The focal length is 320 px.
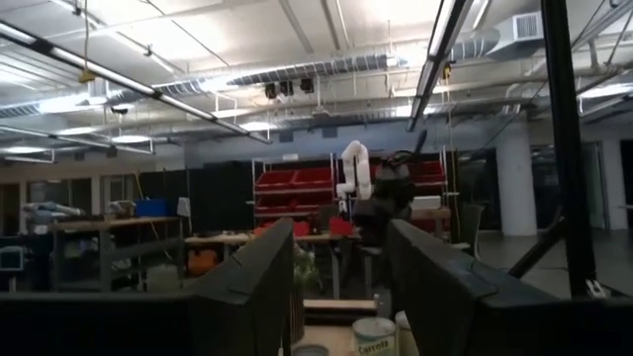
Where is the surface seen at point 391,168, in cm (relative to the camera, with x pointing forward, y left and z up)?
(59.3, -13.4, 2.3)

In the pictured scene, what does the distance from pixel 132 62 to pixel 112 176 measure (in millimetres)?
2175

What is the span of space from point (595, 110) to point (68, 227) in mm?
7116

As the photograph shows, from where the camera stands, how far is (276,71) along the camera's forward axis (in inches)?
160.12

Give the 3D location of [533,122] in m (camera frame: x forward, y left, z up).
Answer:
(4.952, -3.351, 0.919)

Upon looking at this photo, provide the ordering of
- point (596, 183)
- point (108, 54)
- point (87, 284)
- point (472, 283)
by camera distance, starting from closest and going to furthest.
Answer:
point (472, 283), point (87, 284), point (108, 54), point (596, 183)

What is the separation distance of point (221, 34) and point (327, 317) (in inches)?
148.77

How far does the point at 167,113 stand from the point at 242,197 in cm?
206.8

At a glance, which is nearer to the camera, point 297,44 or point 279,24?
point 279,24

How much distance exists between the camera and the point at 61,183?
509.5cm

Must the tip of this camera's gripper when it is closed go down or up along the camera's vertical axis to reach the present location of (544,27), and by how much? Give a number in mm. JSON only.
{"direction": "up", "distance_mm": 359}

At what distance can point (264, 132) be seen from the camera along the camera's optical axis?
5547 millimetres

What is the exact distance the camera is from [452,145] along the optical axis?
197.76 inches

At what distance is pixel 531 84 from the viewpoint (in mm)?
4515

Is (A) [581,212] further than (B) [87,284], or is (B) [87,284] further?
(B) [87,284]

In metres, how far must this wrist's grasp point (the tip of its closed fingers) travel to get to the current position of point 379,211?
0.455

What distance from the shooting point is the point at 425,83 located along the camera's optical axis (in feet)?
12.282

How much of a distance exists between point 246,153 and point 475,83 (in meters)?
3.633

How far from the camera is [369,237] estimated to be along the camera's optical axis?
568 millimetres

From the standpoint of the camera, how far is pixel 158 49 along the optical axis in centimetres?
394.1

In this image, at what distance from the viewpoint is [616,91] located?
4.207 metres

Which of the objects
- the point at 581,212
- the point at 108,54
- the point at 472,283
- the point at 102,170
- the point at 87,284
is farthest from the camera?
the point at 102,170

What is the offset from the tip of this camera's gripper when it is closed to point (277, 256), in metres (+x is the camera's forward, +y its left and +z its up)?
(-0.033, 0.020, 0.001)

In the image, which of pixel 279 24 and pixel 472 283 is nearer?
pixel 472 283

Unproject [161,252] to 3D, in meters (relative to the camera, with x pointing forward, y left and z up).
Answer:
(4.080, 2.012, -0.918)

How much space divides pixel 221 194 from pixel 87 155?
277.1 centimetres

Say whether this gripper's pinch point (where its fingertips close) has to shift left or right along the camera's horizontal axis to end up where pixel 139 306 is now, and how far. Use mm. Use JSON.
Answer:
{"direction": "left", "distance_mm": 30}
